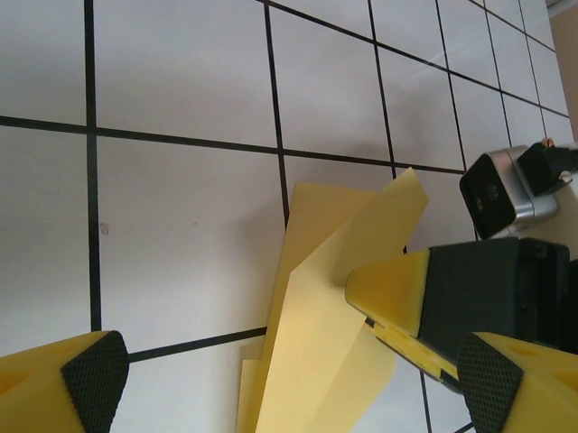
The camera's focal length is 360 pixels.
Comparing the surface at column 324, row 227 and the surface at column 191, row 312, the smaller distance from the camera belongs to the surface at column 191, row 312.
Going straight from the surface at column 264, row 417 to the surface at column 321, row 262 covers 8 centimeters.
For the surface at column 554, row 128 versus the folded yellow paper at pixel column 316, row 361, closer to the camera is the folded yellow paper at pixel column 316, row 361.
